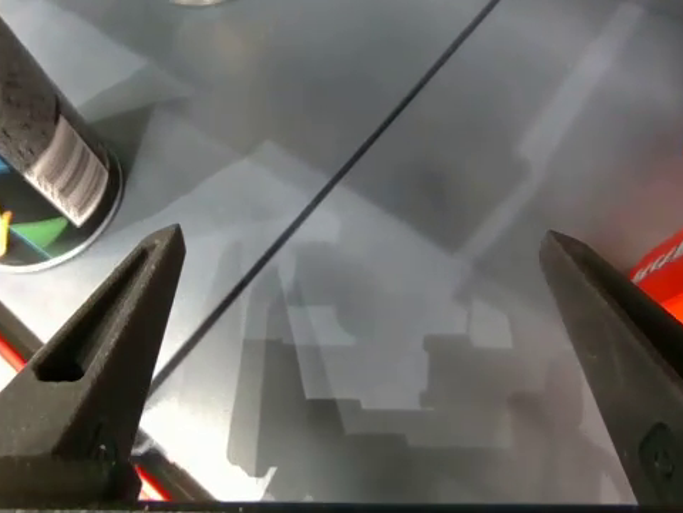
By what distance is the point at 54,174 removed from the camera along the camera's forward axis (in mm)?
164

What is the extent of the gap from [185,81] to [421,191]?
132 mm

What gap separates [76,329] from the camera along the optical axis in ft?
0.27

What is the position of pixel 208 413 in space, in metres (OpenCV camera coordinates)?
(-0.048, 0.056, 0.165)

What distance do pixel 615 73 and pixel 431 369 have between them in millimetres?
179

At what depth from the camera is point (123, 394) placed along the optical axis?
8.3 cm

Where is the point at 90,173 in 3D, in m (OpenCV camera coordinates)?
(-0.100, -0.033, 0.182)

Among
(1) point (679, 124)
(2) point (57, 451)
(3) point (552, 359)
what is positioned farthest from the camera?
(1) point (679, 124)

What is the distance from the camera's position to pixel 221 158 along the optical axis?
0.701ft

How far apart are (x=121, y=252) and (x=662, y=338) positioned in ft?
0.61

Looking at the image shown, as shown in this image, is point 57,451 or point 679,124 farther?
point 679,124

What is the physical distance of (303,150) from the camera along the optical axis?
21.6cm

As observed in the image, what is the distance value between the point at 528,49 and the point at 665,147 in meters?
0.08

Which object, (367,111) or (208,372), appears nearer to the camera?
(208,372)

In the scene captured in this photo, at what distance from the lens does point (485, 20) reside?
0.25 metres

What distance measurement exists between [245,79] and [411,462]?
0.627 ft

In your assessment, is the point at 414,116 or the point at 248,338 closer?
the point at 248,338

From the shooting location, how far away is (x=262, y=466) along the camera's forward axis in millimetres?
158

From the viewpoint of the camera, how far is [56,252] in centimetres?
18.8

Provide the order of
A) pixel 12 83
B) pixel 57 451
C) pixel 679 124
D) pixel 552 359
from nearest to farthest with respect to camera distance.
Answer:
pixel 57 451 → pixel 12 83 → pixel 552 359 → pixel 679 124

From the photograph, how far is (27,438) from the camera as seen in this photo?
6.4 centimetres

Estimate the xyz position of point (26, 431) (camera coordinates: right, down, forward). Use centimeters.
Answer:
(-4.5, 2.5, 6.5)

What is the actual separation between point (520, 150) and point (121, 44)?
0.21 m
